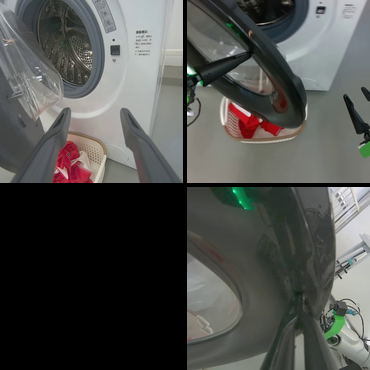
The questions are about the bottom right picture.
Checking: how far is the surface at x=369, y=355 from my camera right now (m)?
Roughly 0.334 m.
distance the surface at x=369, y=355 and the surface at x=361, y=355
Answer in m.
Roughly 0.025 m.
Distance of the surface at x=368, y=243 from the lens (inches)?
Roughly 46.1 in.
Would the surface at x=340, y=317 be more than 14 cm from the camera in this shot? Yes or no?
Yes.
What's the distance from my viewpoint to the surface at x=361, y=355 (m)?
Roughly 0.338 m.
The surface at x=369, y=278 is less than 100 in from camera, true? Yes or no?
Yes.
